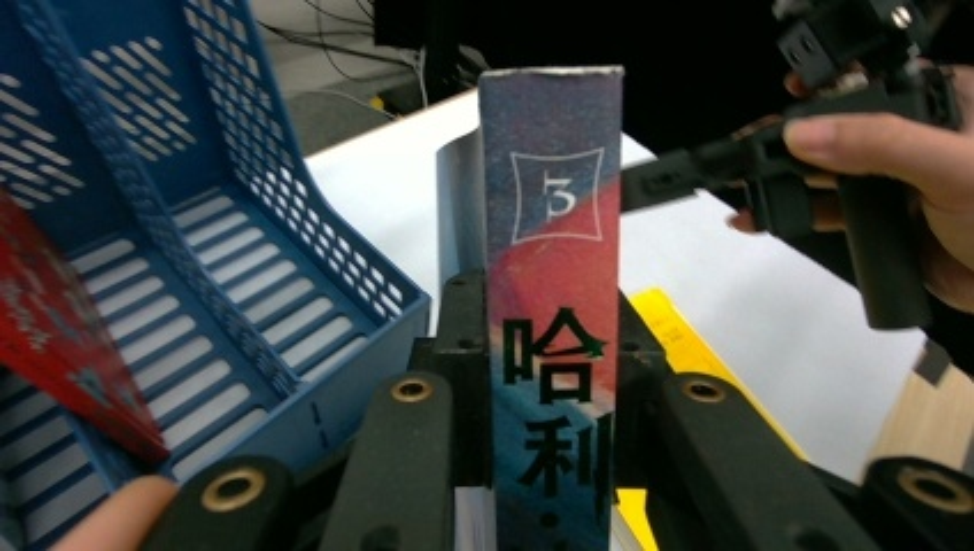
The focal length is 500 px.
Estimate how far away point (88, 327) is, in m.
0.285
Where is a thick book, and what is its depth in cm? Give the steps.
Position in the image: (552, 106)
Edges: (488, 308), (616, 308)
Apparent size = 616 - 488 = 128 px
Physical size: about 1.8 cm
Distance from the camera = focal length * physical size / apparent size = 500 * 1.8 / 128 = 7.0 cm
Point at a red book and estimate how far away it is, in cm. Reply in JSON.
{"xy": [58, 350], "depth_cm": 21.1}
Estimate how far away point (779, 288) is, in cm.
45.3
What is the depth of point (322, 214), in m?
0.329
